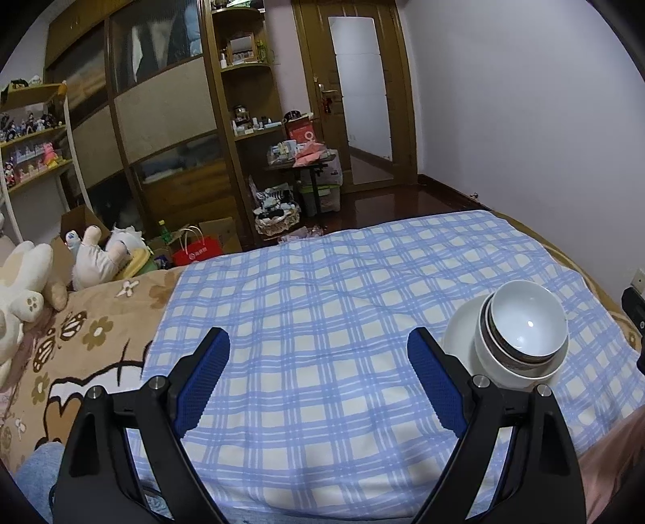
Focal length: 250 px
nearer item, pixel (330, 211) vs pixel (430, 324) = Pixel (430, 324)
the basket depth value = 54.5 in
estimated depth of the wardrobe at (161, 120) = 41.4 in
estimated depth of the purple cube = Not in view
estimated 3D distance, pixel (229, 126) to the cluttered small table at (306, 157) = 19.0 in
